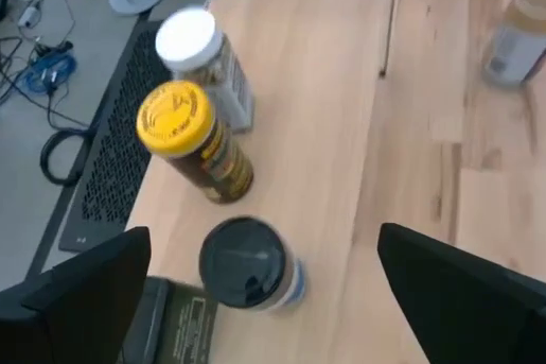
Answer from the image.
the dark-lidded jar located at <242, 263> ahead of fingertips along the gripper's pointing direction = 4.5 centimetres
